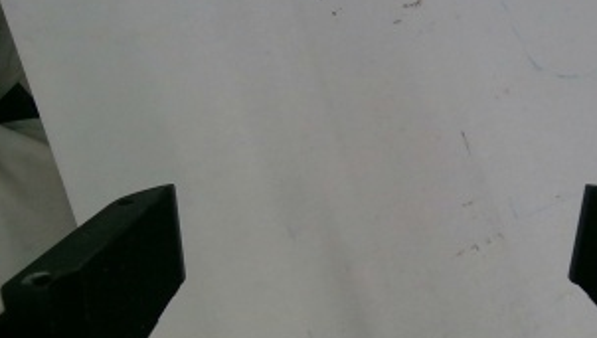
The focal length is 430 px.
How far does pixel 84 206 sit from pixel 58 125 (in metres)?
0.050

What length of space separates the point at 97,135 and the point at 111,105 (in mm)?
19

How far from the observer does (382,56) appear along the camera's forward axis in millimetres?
272

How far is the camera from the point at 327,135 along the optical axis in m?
0.265

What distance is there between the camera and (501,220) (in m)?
0.259

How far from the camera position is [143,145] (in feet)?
0.864

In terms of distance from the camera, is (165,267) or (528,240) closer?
(165,267)

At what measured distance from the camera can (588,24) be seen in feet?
0.909

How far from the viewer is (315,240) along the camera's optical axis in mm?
257

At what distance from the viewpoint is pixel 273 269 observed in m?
0.255

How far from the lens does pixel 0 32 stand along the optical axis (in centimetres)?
42.8

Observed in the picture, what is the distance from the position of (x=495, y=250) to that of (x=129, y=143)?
0.231 meters

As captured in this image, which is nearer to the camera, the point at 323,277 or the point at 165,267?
the point at 165,267

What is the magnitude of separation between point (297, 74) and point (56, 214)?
260 mm

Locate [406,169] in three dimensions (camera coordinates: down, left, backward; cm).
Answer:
(0.0, -6.7, -26.3)

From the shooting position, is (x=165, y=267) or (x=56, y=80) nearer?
(x=165, y=267)

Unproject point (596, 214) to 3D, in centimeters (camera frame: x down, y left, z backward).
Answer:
(1.0, -6.3, -8.5)
